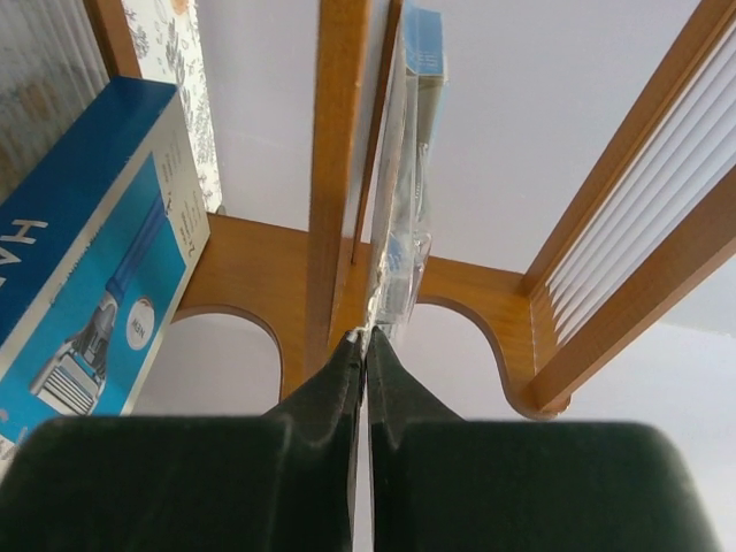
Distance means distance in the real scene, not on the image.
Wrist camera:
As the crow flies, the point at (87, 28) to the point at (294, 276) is 17.3cm.
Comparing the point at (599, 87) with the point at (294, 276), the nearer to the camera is the point at (294, 276).
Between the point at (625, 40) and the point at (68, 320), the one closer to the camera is the point at (68, 320).
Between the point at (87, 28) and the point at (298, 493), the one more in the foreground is the point at (298, 493).
